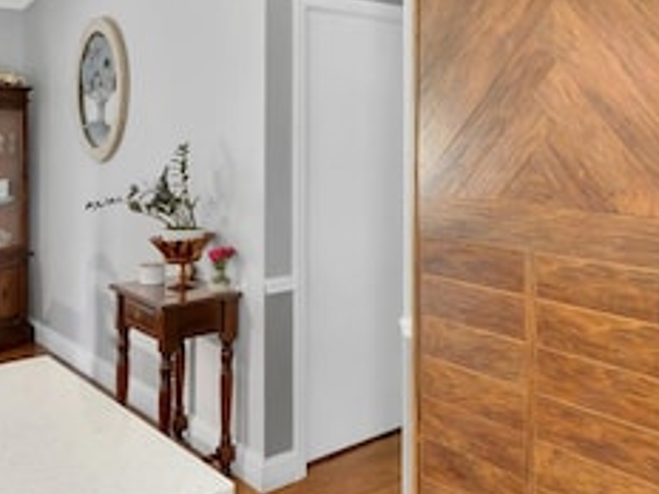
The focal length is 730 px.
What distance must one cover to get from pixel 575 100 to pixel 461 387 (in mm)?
929

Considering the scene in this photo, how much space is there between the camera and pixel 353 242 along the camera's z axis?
143 inches

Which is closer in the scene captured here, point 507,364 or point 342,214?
point 507,364

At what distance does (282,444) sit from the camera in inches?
138

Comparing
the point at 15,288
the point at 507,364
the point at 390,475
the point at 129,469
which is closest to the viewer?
the point at 129,469

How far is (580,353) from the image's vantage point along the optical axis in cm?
180

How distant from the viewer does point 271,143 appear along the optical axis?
330 cm

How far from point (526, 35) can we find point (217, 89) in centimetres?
208

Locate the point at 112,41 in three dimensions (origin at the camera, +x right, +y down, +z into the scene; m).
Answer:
(-1.19, -1.22, 4.62)

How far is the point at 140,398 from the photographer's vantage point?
4.50 metres

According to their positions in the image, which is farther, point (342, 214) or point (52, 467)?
point (342, 214)

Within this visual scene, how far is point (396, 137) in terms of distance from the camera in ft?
12.0

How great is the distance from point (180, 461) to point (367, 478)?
7.20 feet

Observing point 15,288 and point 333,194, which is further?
point 15,288

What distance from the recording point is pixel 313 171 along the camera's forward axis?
3.46 meters

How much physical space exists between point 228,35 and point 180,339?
134cm

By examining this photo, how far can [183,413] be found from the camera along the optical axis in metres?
3.67

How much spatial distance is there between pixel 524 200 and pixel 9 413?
1190 mm

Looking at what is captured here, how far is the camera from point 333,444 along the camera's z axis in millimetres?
3720

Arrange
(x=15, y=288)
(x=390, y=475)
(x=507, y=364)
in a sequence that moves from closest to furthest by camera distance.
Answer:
(x=507, y=364)
(x=390, y=475)
(x=15, y=288)

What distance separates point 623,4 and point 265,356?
231 centimetres

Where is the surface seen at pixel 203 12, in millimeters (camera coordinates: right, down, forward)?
(-571, -1146, 3706)

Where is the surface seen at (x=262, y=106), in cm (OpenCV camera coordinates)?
(-25, -61, 327)
